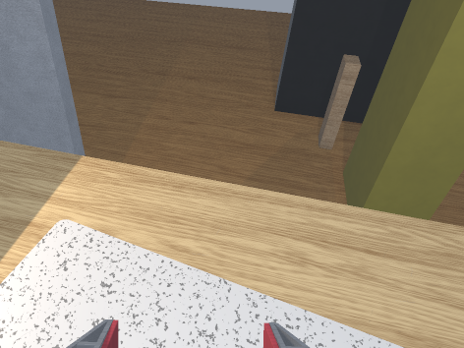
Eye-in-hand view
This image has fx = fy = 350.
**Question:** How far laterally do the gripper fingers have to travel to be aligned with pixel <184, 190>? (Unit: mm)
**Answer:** 12 mm to the left

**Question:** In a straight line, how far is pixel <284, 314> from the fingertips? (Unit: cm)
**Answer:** 30.0 cm

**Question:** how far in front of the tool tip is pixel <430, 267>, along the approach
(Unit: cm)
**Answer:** 31.2 cm

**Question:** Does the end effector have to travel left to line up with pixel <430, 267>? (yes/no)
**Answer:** No

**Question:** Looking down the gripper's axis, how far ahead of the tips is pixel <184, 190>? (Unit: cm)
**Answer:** 41.2 cm

